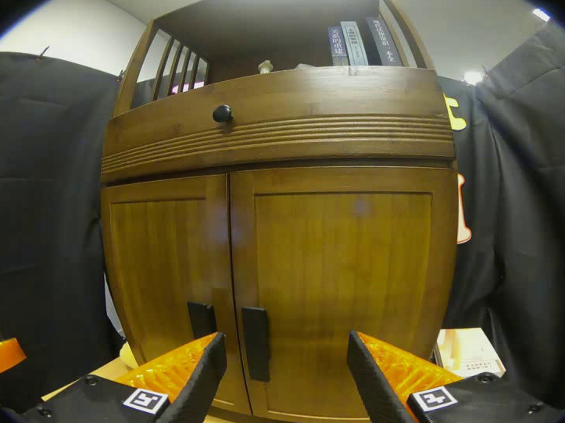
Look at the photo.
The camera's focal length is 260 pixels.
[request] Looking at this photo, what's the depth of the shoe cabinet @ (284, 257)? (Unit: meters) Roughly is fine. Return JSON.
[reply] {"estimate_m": 0.29}
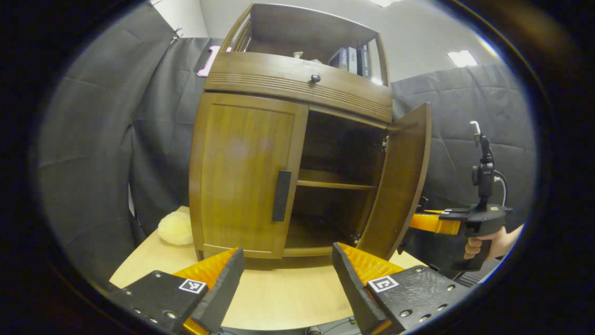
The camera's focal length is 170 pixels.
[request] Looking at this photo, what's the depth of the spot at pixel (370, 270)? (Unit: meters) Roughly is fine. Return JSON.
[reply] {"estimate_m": 0.08}
